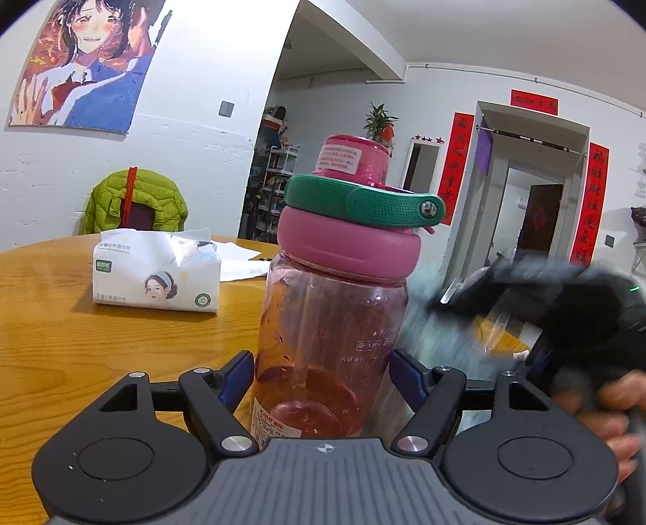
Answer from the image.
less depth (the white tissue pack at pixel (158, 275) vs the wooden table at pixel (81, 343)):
the wooden table
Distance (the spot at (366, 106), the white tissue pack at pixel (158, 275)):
3.2 m
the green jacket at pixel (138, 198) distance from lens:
1.1 m
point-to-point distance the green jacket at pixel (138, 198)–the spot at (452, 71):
2.9 m
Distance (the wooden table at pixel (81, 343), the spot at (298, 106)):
3.9 m
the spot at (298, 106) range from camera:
3.3 m
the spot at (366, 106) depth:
2.8 m
